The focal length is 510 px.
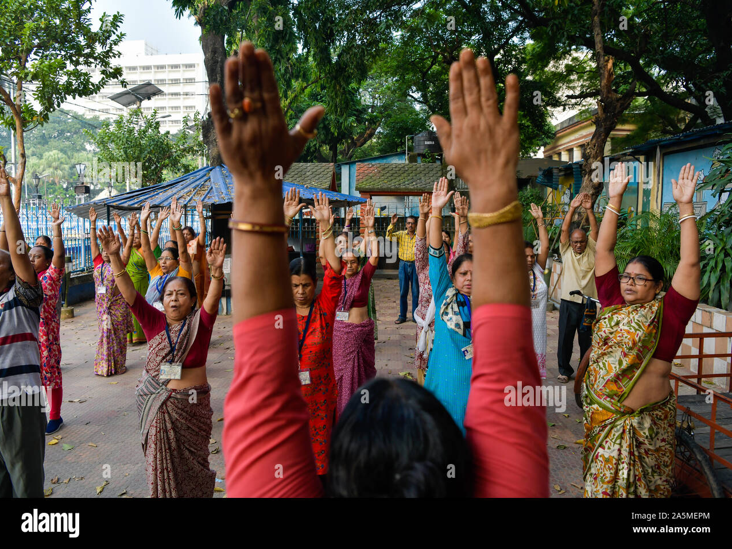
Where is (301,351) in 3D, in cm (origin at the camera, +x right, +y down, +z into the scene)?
(-44, 52, 343)

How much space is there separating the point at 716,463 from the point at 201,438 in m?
3.16

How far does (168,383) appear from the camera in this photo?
3050 mm

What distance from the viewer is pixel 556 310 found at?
1085 cm

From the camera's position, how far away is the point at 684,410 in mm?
3284

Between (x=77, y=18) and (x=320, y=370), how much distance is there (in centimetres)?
916

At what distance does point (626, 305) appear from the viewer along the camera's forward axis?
2.89m

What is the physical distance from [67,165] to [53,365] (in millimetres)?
61561

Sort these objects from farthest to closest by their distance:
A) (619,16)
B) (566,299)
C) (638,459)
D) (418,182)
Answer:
1. (418,182)
2. (619,16)
3. (566,299)
4. (638,459)

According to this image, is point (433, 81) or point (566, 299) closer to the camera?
point (566, 299)

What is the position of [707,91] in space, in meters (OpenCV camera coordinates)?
(7.28, -3.92, 10.85)

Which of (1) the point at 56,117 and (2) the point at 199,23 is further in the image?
(1) the point at 56,117

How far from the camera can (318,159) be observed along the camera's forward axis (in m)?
25.5

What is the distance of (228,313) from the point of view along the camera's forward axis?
35.4 feet

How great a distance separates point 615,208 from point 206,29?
1248 cm

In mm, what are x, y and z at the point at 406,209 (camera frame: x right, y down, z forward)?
(1380, -2207, 17204)

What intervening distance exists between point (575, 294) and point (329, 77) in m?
8.69

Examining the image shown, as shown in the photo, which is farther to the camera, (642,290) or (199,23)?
(199,23)

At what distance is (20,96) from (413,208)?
11.4 m

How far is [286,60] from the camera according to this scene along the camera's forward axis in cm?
1349

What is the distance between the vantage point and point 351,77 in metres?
12.2

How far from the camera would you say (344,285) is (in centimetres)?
475

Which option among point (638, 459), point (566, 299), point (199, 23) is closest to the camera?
point (638, 459)
